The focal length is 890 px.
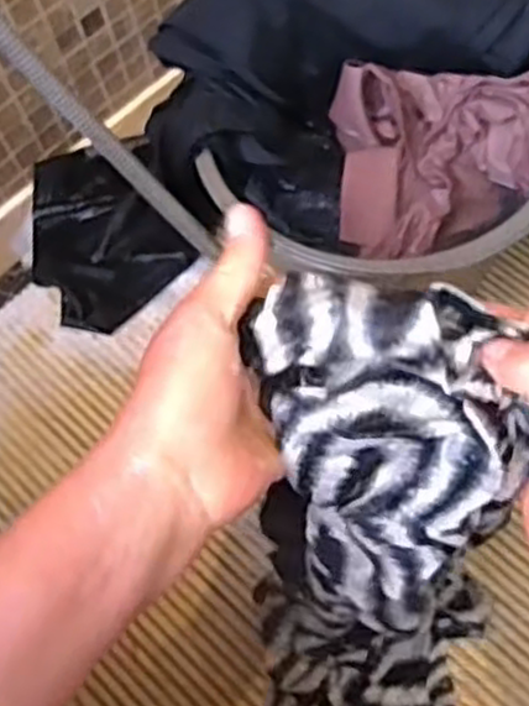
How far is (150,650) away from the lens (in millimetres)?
663

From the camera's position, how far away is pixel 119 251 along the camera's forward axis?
804 millimetres

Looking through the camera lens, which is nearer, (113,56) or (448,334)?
(448,334)

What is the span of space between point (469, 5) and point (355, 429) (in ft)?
1.233

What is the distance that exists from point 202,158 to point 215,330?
29.5 centimetres

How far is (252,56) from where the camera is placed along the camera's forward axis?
627 millimetres

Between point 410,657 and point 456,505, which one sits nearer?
point 456,505

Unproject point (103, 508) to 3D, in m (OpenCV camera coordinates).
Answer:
(-0.058, 0.056, 0.340)

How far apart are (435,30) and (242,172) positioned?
172 millimetres

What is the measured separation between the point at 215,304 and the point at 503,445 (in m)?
0.136

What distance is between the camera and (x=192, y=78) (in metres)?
0.648

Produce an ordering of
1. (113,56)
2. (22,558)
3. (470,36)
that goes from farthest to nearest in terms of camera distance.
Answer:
(113,56) → (470,36) → (22,558)

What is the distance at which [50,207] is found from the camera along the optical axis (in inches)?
33.65

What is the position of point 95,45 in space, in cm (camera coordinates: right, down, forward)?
(-15.5, -28.3, 81.0)

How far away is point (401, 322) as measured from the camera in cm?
35.7

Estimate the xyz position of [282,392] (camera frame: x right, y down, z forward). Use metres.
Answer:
(0.008, 0.016, 0.382)

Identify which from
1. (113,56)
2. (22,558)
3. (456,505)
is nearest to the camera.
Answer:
(22,558)

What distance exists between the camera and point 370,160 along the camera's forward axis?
66.2 cm

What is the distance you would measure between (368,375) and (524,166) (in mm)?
318

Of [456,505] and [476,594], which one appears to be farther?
[476,594]

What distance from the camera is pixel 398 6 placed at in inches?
23.77

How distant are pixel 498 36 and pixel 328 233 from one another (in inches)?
7.39

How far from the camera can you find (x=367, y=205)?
0.652 meters
